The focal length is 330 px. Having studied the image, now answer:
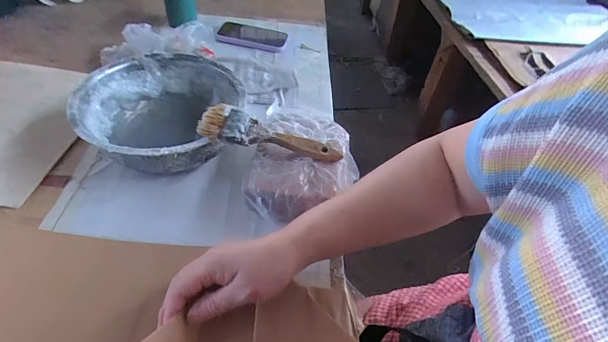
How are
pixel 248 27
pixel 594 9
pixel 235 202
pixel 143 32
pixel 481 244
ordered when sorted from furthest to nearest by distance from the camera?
pixel 594 9, pixel 248 27, pixel 143 32, pixel 235 202, pixel 481 244

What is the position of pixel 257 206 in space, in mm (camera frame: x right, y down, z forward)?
(-57, 43, 402)

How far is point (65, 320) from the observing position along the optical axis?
0.310 meters

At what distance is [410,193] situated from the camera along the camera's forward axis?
1.100 feet

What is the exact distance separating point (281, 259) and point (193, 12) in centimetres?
67.9

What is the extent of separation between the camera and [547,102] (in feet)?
0.769

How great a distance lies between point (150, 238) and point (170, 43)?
384 mm

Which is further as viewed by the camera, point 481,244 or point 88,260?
point 88,260

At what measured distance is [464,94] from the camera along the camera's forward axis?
4.357 ft

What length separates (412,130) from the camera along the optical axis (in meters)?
1.511

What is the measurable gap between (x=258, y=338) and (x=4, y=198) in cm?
36.2

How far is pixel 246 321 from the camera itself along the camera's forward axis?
11.97 inches

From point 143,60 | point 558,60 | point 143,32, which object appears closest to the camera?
point 143,60

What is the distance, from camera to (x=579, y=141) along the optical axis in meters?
0.210

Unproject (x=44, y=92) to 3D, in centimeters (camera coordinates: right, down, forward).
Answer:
(-41.4, -12.6, 52.9)

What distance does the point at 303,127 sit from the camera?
457 millimetres

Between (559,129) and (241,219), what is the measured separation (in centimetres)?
32.0

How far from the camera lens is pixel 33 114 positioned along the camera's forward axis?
49.4 centimetres

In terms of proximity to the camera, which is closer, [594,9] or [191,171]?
[191,171]

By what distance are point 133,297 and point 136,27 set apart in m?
0.504

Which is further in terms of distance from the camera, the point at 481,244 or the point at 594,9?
the point at 594,9

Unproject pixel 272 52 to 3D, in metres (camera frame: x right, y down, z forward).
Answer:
(-0.068, -0.253, 0.711)

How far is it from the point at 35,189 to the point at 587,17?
70.88 inches
